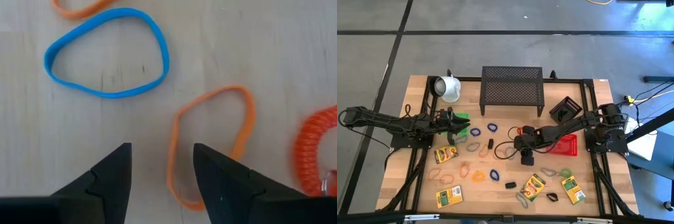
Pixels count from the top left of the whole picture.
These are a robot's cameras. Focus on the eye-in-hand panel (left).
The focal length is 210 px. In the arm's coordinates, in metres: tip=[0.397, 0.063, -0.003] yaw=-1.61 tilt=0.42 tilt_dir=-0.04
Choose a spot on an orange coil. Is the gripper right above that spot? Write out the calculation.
Orange coil: pixel (330, 150)
Where the gripper would land: (164, 150)
Gap right in the image ≈ 0.094 m
Gap up in the image ≈ 0.000 m
Image right, in the arm's axes = (cos(yaw), sin(yaw)) = (cos(-1.61), sin(-1.61)) = (-0.039, -0.999)
Image up, in the arm's axes = (-sin(yaw), cos(yaw)) = (0.999, -0.039)
Move = gap right × image right + gap up × image up = 0.094 × (-0.039, -0.999) + 0.000 × (0.999, -0.039) = (-0.004, -0.094) m
Target = tip + move = (0.397, 0.063) + (-0.004, -0.094) = (0.393, -0.031) m
Distance to move = √((-0.004)² + (-0.094)²) = 0.094 m
Lined up (within 0.02 m)? 0.094 ≥ 0.02, so no
